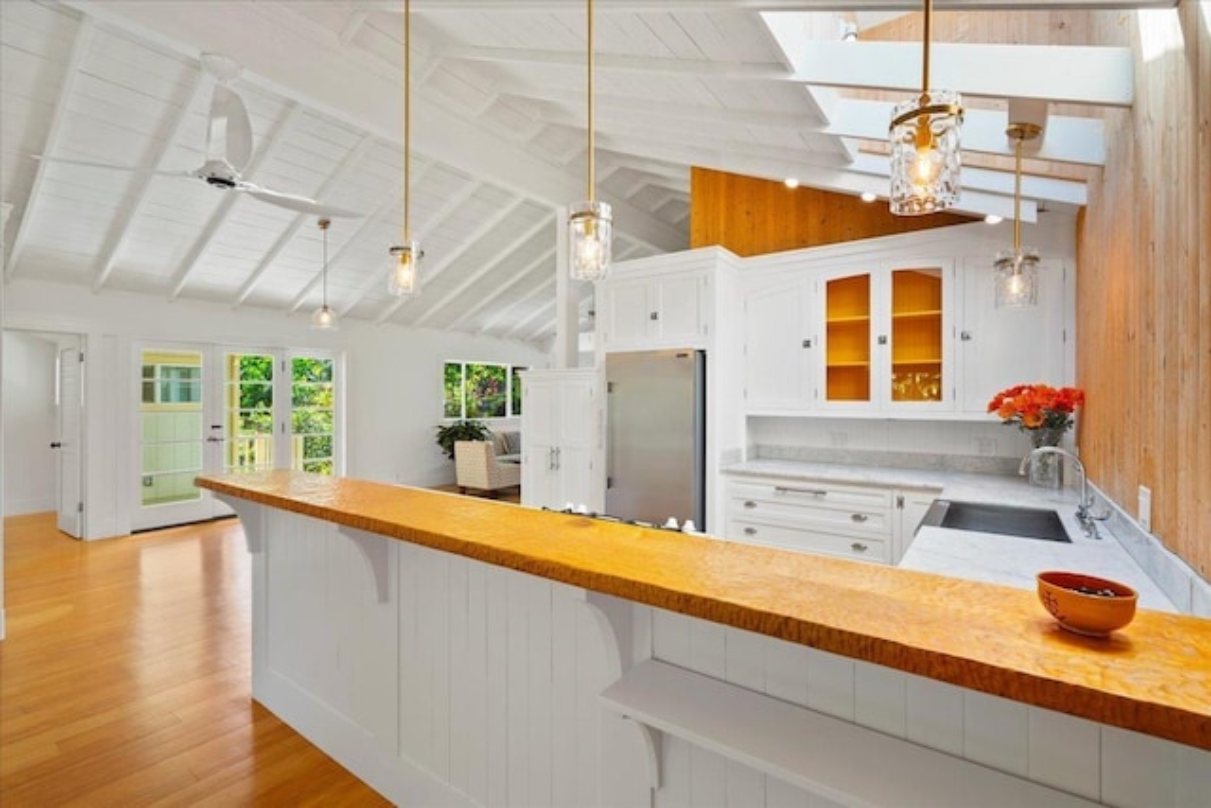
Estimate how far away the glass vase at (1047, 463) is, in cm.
278.2
